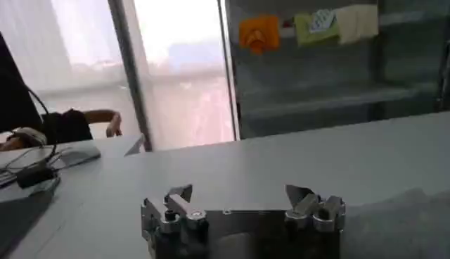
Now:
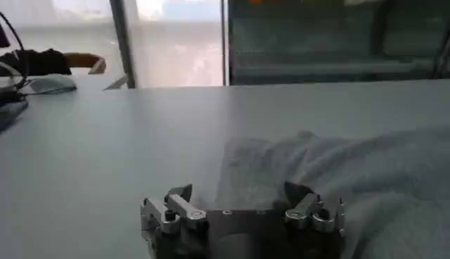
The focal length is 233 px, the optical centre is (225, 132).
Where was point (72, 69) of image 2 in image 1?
[91, 125]
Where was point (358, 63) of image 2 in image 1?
[362, 94]
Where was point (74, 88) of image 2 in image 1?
[99, 156]
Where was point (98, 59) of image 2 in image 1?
[114, 114]
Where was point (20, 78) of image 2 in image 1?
[50, 150]
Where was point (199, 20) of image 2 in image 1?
[204, 68]
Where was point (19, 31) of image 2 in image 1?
[42, 95]
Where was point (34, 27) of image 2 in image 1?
[57, 91]
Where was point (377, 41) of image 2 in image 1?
[377, 70]
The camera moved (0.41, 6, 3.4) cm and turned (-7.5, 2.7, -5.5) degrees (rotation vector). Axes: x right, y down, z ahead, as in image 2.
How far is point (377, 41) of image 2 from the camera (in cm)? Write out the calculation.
Same point in image 1: (377, 70)
Lens distortion: small
With the camera's turn undone = (377, 70) rotated by (7.5, -2.7, 5.5) degrees = (374, 53)
Disparity in y = 53 - 41 = 12 px
Pixels from centre = 53 - 132 = -79 px
Depth = (focal length * move down - pixels from centre * move ahead) / disparity = (233 * 6 - (-79) * 3.4) / 12 = (1398 - (-268.6)) / 12 = 1666.6 / 12 = 138.9 cm
